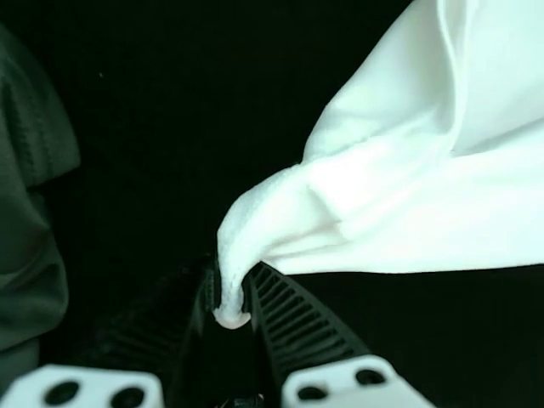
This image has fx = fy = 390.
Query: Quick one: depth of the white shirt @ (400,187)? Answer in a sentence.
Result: Measured from the camera, the white shirt @ (400,187) is 140 mm away.
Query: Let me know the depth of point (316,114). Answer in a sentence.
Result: The distance from the camera to point (316,114) comes out to 150 mm.
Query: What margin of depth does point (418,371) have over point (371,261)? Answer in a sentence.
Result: The depth gap between point (371,261) and the farther point (418,371) is 33 mm.
